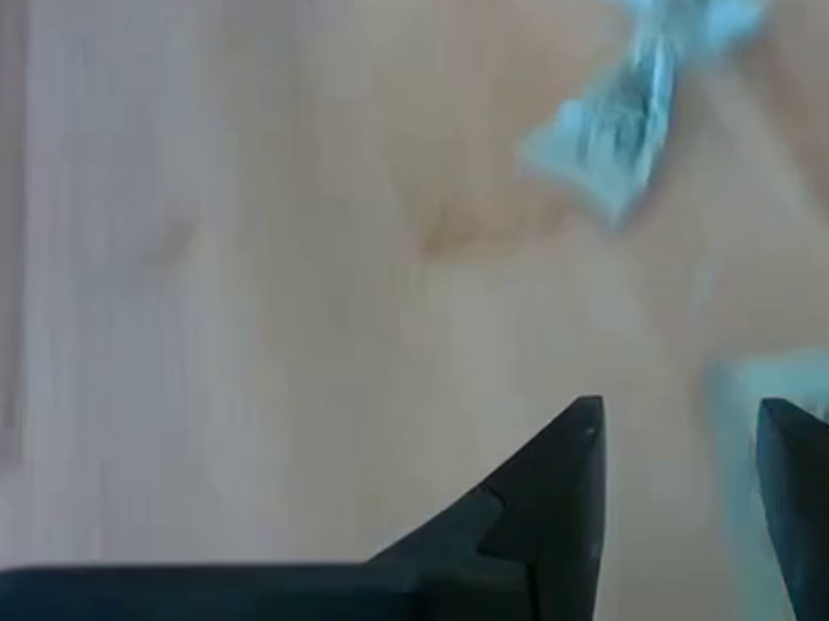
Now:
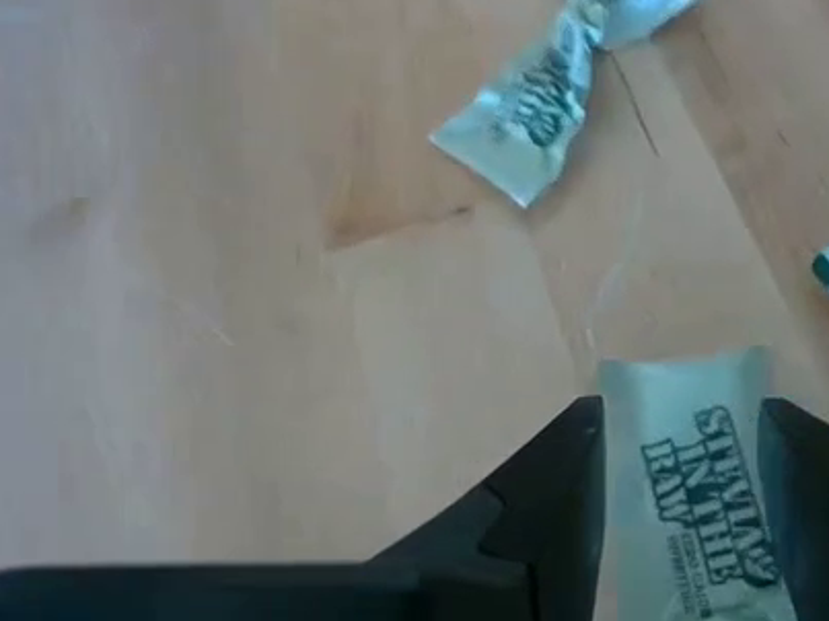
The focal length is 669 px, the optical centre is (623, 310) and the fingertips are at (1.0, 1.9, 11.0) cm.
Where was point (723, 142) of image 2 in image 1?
[802, 151]
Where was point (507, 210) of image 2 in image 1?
[595, 223]
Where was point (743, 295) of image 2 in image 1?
out of view
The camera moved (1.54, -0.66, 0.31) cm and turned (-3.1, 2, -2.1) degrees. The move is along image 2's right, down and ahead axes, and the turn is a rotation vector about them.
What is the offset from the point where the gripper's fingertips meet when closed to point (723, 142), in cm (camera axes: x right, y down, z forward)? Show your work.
In image 1: (802, 151)
Lens distortion: small
Without the rotation = (802, 151) rotated by (3.1, -2, 2.1) degrees = (786, 120)
Shift in x = 786 - 723 = 63 px
Pixels from centre = 786 - 623 = 163 px
Depth = (focal length * move right - pixels from centre * move ahead) / shift = (669 * 1.54 - 163 * 0.31) / 63 = (1030.26 - 50.53) / 63 = 979.73 / 63 = 15.6 cm
Right of the camera = (x - centre x) * depth / focal length = (723 - 623) * 15.6 / 669 = 2.3 cm
Down from the camera = (y - centre y) * depth / focal length = (142 - 310) * 15.6 / 669 = -3.9 cm
Offset = (right, down, depth) - fingertips = (2.3, -3.9, 15.6) - (1.0, 1.9, 11.0) = (1.3, -5.8, 4.6) cm
Would the fingertips close on that exact spot? no
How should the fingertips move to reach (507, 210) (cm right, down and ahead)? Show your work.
In image 1: (595, 223)
Lens distortion: small
Without the rotation = (595, 223) rotated by (3.1, -2, 2.1) degrees = (575, 184)
Shift in x = 575 - 507 = 68 px
Pixels from centre = 575 - 623 = -48 px
Depth = (focal length * move right - pixels from centre * move ahead) / shift = (669 * 1.54 - (-48) * 0.31) / 68 = (1030.26 - (-14.88)) / 68 = 1045.14 / 68 = 15.4 cm
Right of the camera = (x - centre x) * depth / focal length = (507 - 623) * 15.4 / 669 = -2.7 cm
Down from the camera = (y - centre y) * depth / focal length = (210 - 310) * 15.4 / 669 = -2.3 cm
Offset = (right, down, depth) - fingertips = (-2.7, -2.3, 15.4) - (1.0, 1.9, 11.0) = (-3.7, -4.2, 4.4) cm
Would the fingertips close on that exact spot? no
